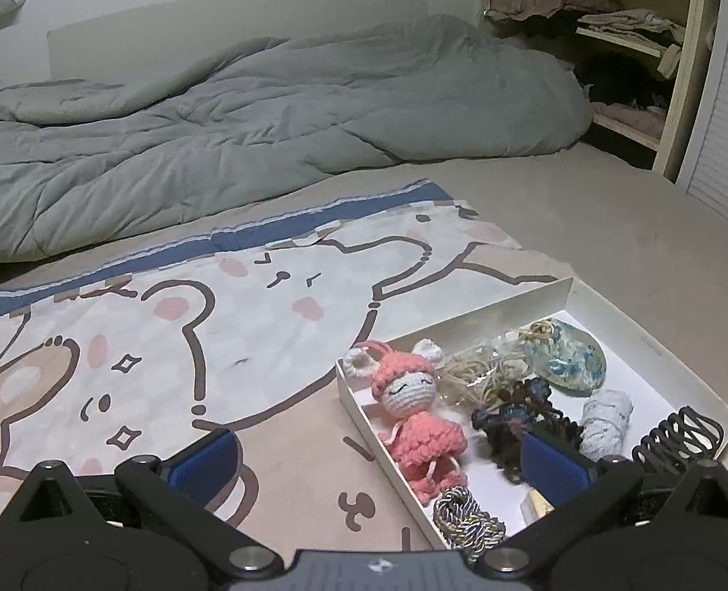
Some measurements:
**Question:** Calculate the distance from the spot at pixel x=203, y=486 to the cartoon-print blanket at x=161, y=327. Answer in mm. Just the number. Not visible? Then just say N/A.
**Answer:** 409

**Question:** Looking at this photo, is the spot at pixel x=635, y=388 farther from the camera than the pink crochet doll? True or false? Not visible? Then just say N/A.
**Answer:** true

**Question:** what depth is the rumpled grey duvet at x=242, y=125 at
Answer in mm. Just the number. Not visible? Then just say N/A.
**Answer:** 795

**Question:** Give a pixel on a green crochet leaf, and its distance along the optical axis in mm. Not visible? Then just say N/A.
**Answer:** N/A

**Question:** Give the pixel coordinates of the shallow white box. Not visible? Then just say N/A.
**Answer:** x=664, y=353

